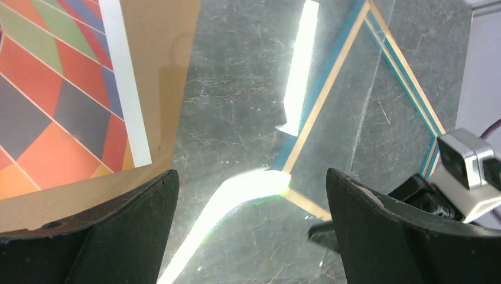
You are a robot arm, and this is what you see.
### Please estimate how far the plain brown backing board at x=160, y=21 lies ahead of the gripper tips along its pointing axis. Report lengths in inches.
6.5 in from the fingertips.

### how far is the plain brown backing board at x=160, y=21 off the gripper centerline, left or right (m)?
Roughly 0.087 m left for the plain brown backing board at x=160, y=21.

